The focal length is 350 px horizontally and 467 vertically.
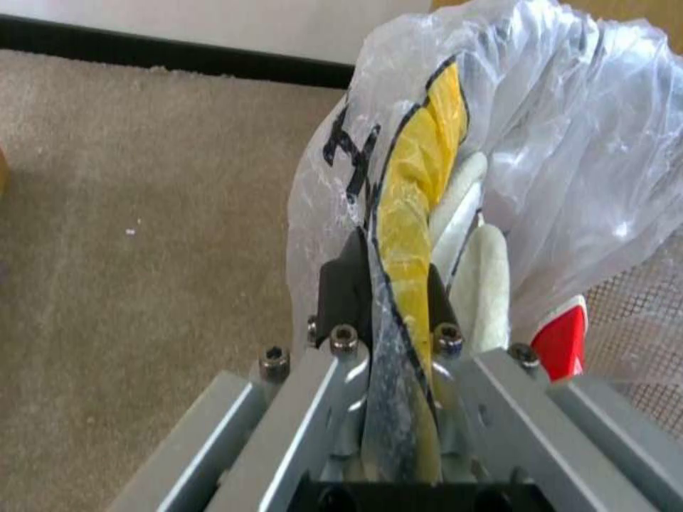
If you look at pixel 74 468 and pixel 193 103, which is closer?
pixel 74 468

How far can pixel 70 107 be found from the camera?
2.068ft

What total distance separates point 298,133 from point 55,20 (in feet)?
1.657

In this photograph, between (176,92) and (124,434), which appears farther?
(176,92)

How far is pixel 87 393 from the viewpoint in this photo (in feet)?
1.316

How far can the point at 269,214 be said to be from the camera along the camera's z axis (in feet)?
2.052

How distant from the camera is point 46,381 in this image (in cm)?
39.7

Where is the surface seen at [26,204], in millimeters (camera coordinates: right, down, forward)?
(-464, -61, 507)

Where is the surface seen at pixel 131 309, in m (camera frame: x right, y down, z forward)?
(-0.283, 0.051, 0.467)

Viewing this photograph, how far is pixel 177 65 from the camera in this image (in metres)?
0.769

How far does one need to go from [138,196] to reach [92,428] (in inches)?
11.44

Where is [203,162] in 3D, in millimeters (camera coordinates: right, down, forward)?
(-255, -137, 649)

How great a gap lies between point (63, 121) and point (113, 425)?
1.501ft

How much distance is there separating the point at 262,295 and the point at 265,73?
49.1cm

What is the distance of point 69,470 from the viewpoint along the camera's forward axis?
1.183 feet

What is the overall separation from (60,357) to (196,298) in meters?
0.162

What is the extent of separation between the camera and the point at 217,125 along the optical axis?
2.346 feet

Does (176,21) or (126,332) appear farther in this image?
(176,21)

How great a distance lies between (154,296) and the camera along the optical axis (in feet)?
1.592

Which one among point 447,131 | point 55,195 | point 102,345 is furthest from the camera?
point 55,195

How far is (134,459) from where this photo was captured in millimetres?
380

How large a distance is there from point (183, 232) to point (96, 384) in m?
0.209

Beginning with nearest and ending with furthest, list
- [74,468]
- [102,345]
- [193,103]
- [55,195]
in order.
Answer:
1. [74,468]
2. [102,345]
3. [55,195]
4. [193,103]
